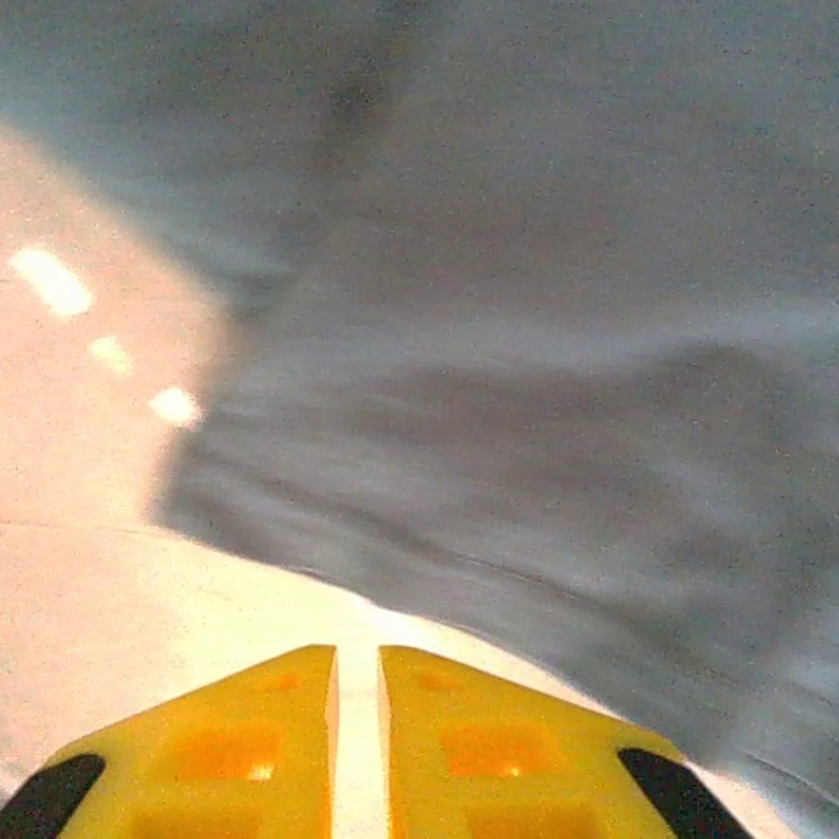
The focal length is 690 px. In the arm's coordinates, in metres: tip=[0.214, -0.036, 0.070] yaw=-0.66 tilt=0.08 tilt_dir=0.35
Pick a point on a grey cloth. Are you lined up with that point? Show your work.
Grey cloth: pixel (579, 394)
Spot straight below the gripper: (345, 489)
Error right in the picture ≈ 0.045 m
Error up in the picture ≈ 0.021 m
Picture right, in the arm's axes = (cos(yaw), sin(yaw)) = (cos(-0.66), sin(-0.66)) = (0.790, -0.613)
Picture up, in the arm's axes = (-sin(yaw), cos(yaw)) = (0.613, 0.790)
Move = error right · picture right + error up · picture up = 0.045 · (0.790, -0.613) + 0.021 · (0.613, 0.790) = (0.048, -0.011) m
New position = tip + move = (0.214, -0.036) + (0.048, -0.011) = (0.262, -0.047) m
Length of the move = √(0.048² + (-0.011)²) = 0.049 m
Lined up (within 0.02 m)? 0.049 ≥ 0.02, so no
